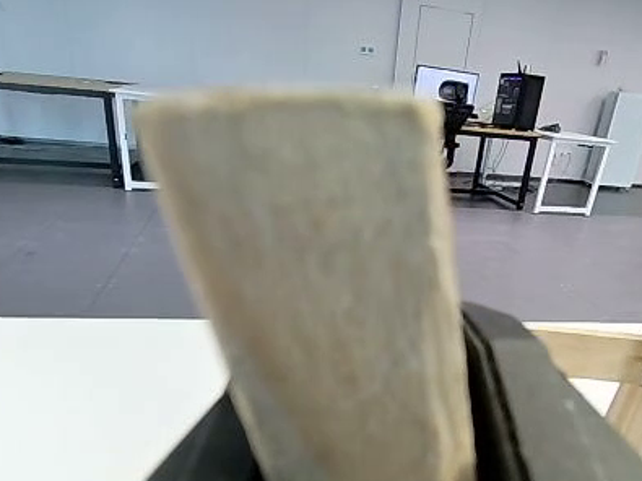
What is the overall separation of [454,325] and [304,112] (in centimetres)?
2.9

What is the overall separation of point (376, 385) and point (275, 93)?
3.3 centimetres

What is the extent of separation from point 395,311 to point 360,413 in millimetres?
13

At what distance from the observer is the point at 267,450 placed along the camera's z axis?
0.06 metres

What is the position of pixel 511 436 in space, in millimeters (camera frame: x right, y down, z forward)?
(23, 23, 55)

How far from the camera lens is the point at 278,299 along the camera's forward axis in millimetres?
55

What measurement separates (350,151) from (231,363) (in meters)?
0.03

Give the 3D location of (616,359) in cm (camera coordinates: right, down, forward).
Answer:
(14.7, 5.9, 23.1)

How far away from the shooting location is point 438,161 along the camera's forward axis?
0.180 ft

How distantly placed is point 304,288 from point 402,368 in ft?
0.05

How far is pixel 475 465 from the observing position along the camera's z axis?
0.189 ft

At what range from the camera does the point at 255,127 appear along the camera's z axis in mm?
52

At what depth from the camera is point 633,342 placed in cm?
22.8

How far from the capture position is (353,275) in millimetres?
54

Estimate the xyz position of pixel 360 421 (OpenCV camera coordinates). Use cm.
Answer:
(0.5, 2.1, 5.5)

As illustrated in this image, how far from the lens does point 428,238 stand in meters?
0.05

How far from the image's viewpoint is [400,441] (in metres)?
0.06
